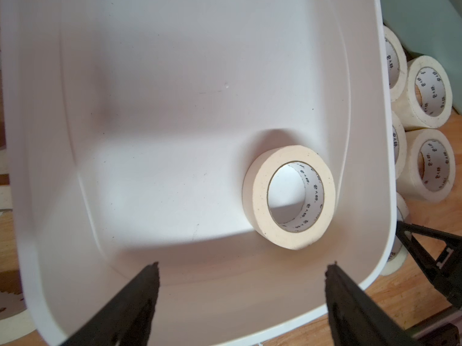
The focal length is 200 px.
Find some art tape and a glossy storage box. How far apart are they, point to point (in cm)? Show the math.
Art tape: pixel (290, 197), depth ~ 28.1 cm
Glossy storage box: pixel (165, 109), depth ~ 23.7 cm
Gap in the image plane ~ 18.7 cm
Depth gap = 28.1 - 23.7 = 4.4 cm
Total distance = sqrt(gap in the image plane**2 + depth gap**2) = sqrt(18.7**2 + 4.4**2) = 19.2 cm
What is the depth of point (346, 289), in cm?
7.6
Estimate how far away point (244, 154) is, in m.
0.264
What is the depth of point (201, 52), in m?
0.253
